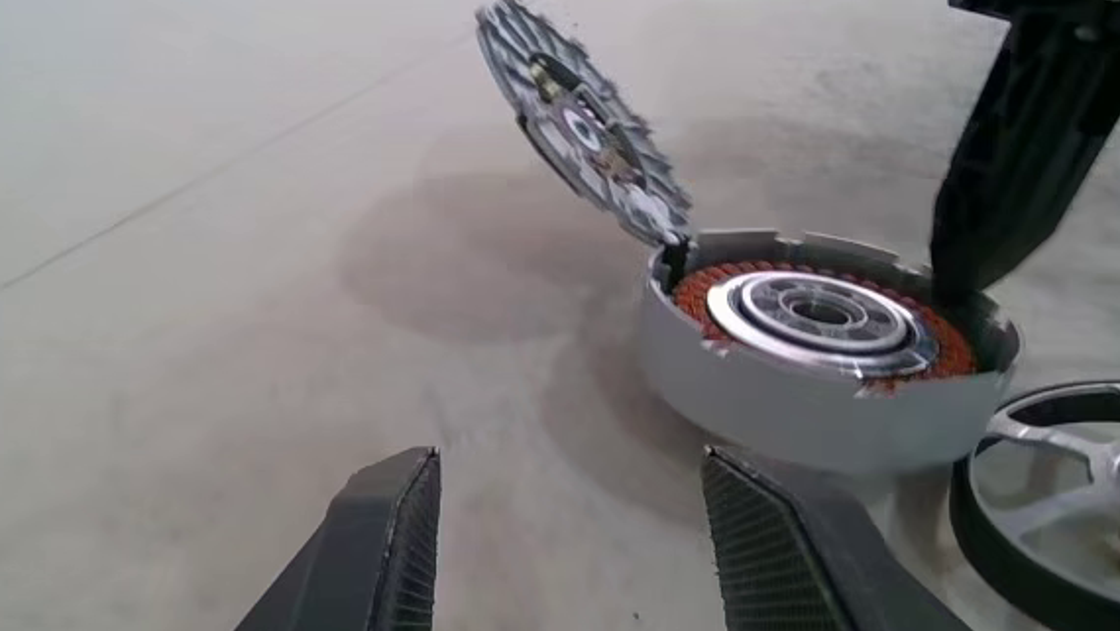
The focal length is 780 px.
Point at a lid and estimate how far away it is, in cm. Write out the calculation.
Pixel: (574, 118)
Opposite edges: (483, 8), (679, 241)
Apparent size = sqrt((679 - 483)^2 + (241 - 8)^2) = 304 px
Actual size ≈ 8.8 cm
Distance from the camera = focal length * actual size / apparent size = 780 * 8.8 / 304 = 22.6 cm
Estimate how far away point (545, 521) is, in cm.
20.5
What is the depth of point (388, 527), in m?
0.076
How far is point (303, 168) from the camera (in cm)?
32.0
